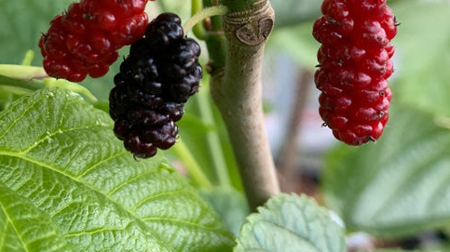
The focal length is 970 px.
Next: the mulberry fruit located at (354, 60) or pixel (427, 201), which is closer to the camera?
The mulberry fruit located at (354, 60)
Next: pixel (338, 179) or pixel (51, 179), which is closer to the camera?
Pixel (51, 179)
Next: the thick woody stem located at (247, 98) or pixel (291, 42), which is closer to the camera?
The thick woody stem located at (247, 98)
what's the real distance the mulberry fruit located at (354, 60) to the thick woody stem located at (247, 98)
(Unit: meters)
0.02 meters
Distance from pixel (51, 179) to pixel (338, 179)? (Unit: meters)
0.14 meters
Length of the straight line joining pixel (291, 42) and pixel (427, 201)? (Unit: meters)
0.11 meters
